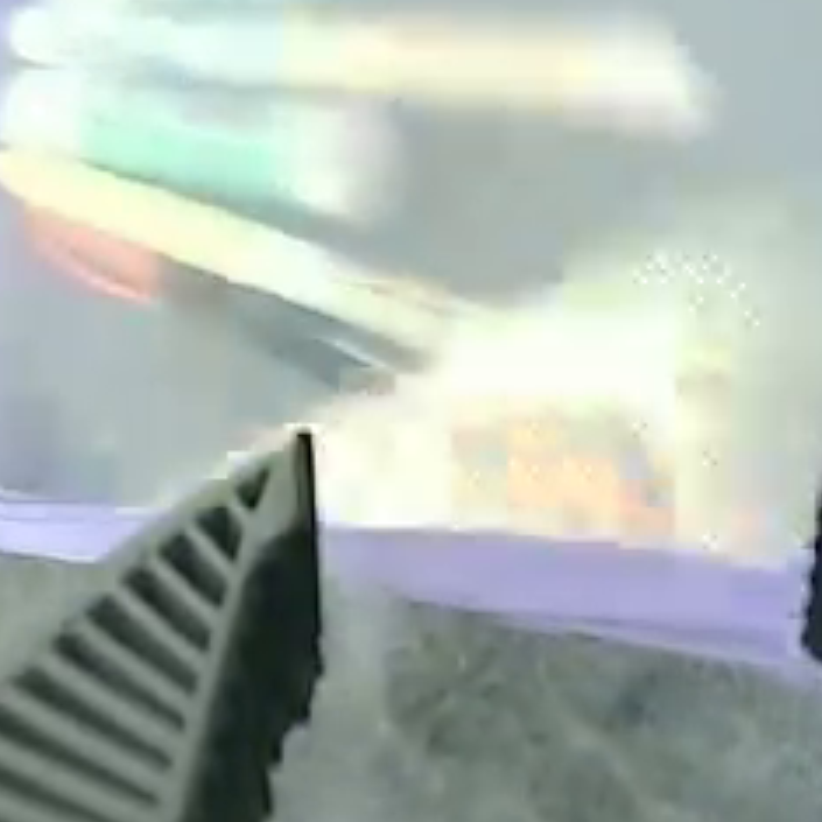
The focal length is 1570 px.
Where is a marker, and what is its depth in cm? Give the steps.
Location: (323, 159)
Edge pixels: (187, 190), (199, 96)
Apparent size = sqrt((199 - 187)^2 + (190 - 96)^2) = 95 px
Physical size: about 2.0 cm
Depth = focal length * physical size / apparent size = 1570 * 2.0 / 95 = 33.1 cm
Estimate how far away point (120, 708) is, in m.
0.10
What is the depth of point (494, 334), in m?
0.30
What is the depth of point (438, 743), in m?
0.28
